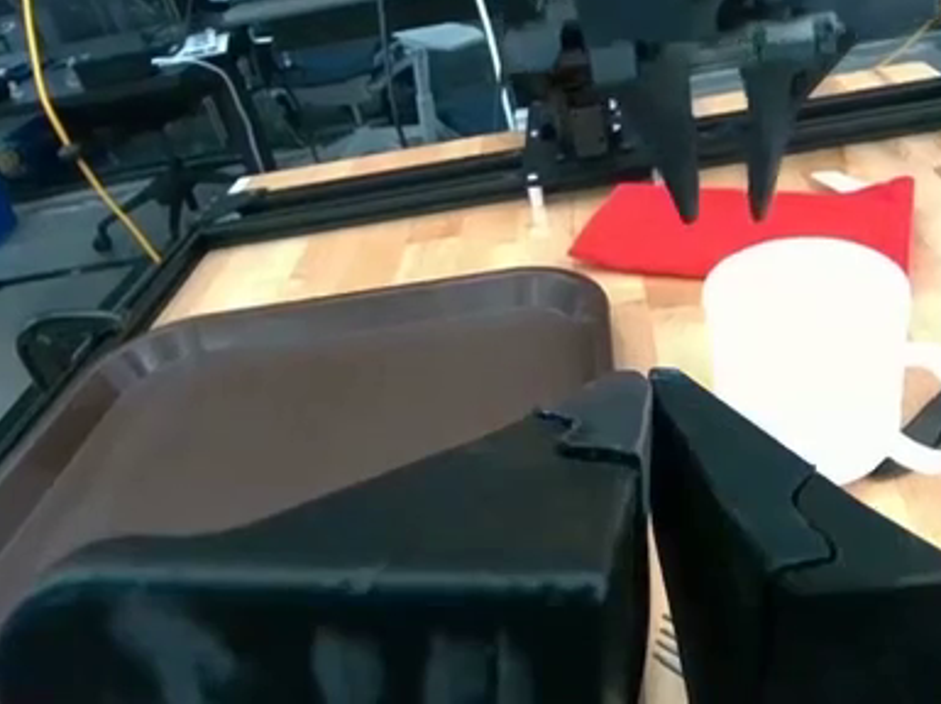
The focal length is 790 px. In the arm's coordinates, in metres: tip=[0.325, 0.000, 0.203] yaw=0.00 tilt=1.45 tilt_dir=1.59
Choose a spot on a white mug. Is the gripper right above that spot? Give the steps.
White mug: at (805, 299)
Where the gripper would land: below the picture
Error right in the picture ≈ 0.083 m
Error up in the picture ≈ 0.214 m
Picture right, in the arm's axes = (cos(yaw), sin(yaw)) = (cos(0.00), sin(0.00)) = (1.000, 0.000)
Picture up, in the arm's axes = (-sin(yaw), cos(yaw)) = (0.000, 1.000)
Move = error right × picture right + error up × picture up = 0.083 × (1.000, 0.000) + 0.214 × (0.000, 1.000) = (0.083, 0.214) m
New position = tip + move = (0.325, 0.000) + (0.083, 0.214) = (0.408, 0.214) m
Length of the move = √(0.083² + 0.214²) = 0.230 m
Lined up (within 0.02 m)? 0.230 ≥ 0.02, so no
